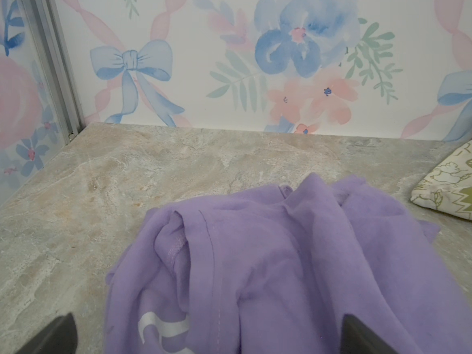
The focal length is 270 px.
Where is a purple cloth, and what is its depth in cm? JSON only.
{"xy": [240, 277], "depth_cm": 17.7}
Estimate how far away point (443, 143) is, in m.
0.427
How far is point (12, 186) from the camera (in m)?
0.406
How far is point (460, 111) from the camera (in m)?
0.441
